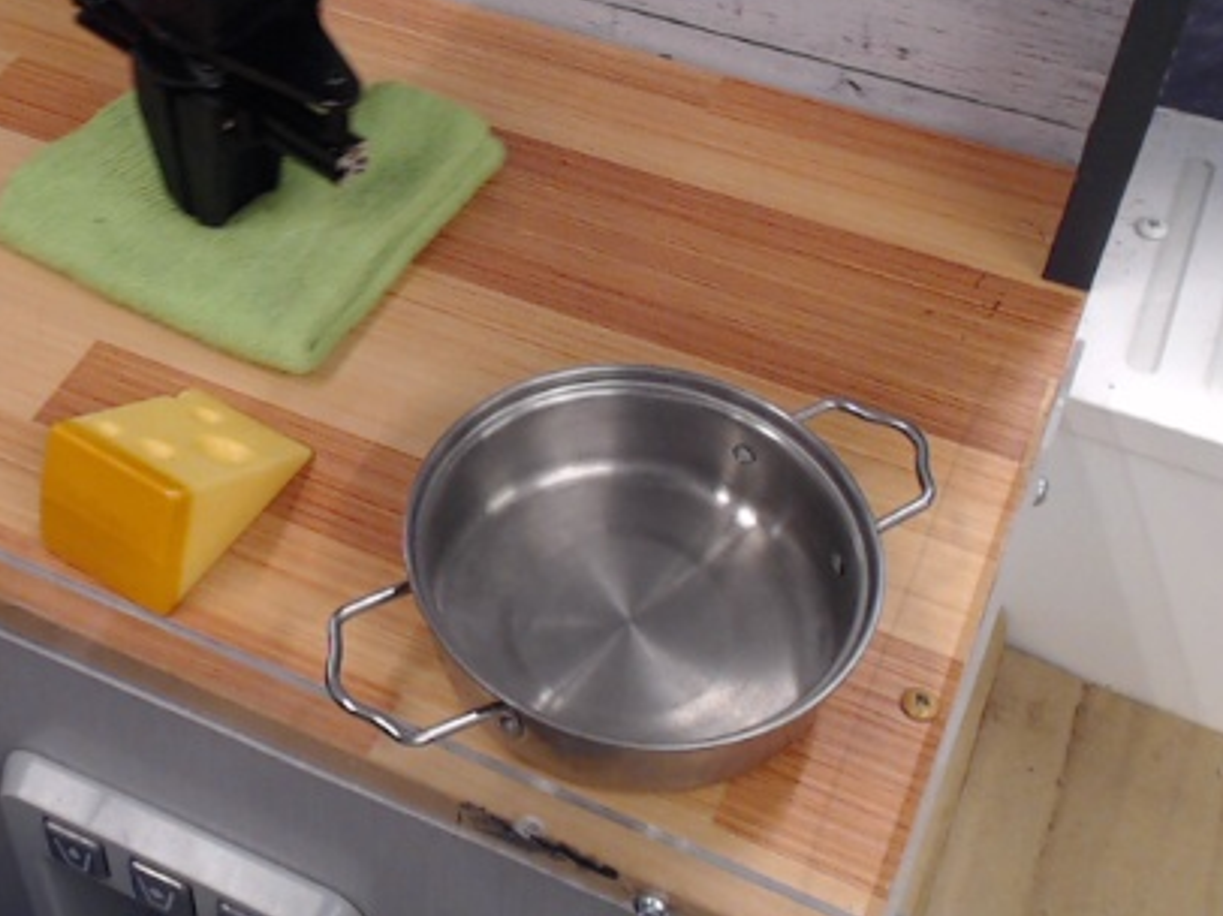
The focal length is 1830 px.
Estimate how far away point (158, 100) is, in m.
0.482
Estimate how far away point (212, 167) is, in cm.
48.1
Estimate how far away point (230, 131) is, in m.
0.469
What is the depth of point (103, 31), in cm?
49.9
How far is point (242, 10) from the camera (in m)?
0.458
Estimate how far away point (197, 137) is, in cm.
47.7
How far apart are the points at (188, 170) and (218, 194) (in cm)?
2.2
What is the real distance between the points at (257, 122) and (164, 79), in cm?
2.9
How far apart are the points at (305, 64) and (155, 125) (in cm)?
5.8
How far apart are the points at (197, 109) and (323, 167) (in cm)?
3.7
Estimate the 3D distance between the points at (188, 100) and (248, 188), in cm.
4.1
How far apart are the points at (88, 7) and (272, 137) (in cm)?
7.0
